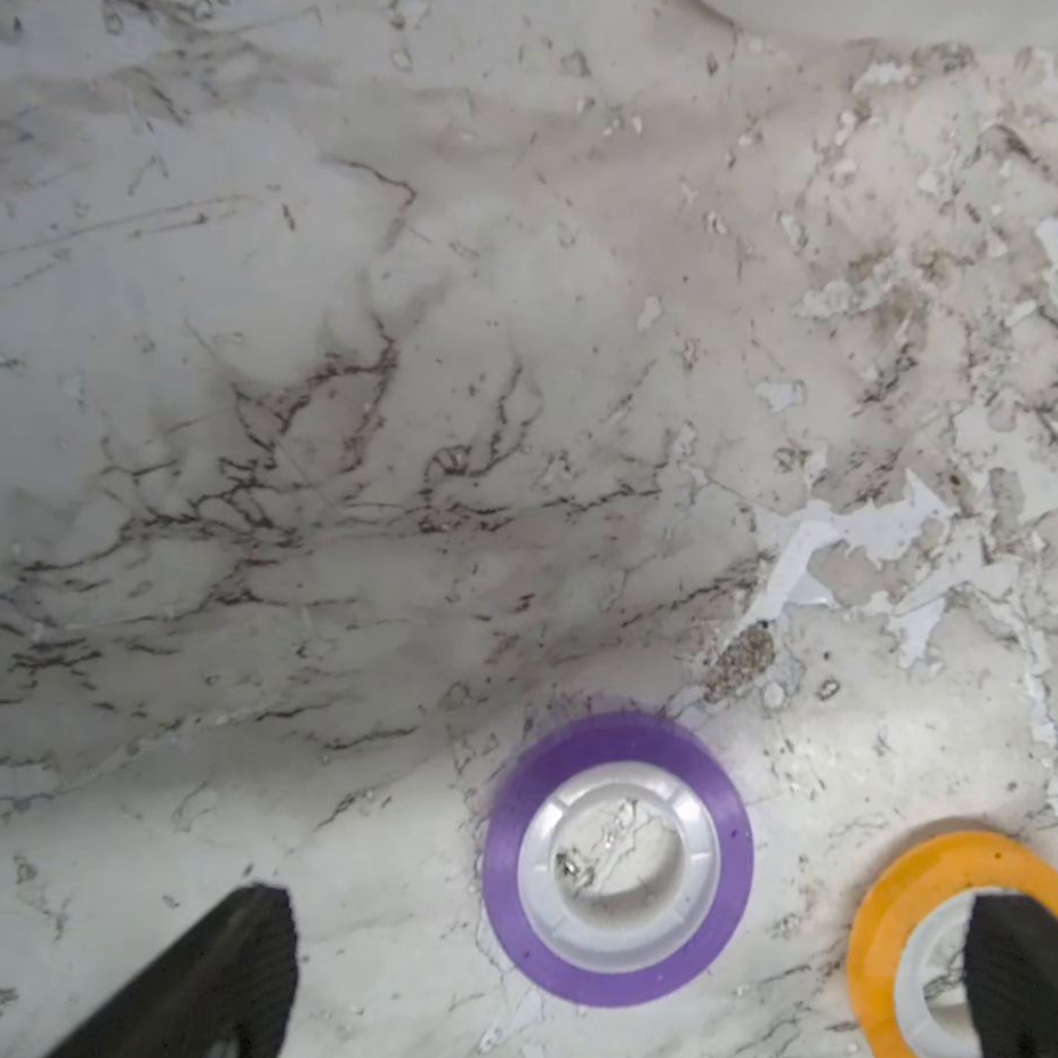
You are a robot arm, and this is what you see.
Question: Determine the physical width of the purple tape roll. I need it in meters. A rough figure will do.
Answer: 0.05 meters.

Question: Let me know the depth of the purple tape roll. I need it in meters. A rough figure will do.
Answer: 0.15 meters.

